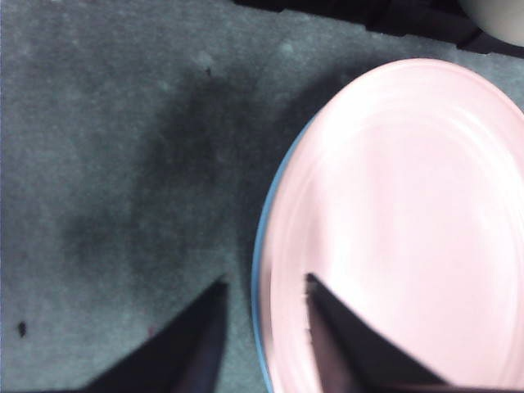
### distance left right from fingers to the blue plate located at <259, 246>?
Left 0.4 cm.

### In the gripper's own coordinates, how far up or down is the blue plate located at <259, 246> from its approach axis?
Up 0.5 cm.

### Work out how far left or right the pink plate located at <409, 222> is from the claw.
Right 7.3 cm.

### How far is the pink plate located at <409, 222> from me, looking through this camera?
19.5 cm.

### how far ahead along the gripper direction is the blue plate located at <259, 246>
1.8 cm.

